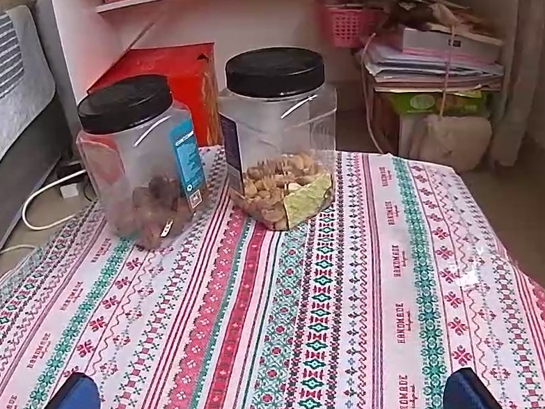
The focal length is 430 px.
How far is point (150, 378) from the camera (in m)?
0.318
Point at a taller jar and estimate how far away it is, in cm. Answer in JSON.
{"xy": [278, 99], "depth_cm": 35.6}
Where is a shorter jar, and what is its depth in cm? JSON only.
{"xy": [135, 143], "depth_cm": 35.9}
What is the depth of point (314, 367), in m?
0.318
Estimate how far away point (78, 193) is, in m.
1.035
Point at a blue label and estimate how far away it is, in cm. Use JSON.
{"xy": [189, 166], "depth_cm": 42.3}
